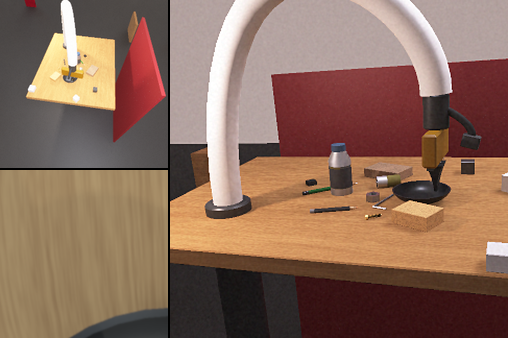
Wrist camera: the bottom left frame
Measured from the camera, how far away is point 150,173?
9.3 cm

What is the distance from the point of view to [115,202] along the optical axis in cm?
9.6

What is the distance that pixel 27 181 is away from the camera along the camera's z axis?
0.099 meters

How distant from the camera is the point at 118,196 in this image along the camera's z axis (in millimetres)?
96
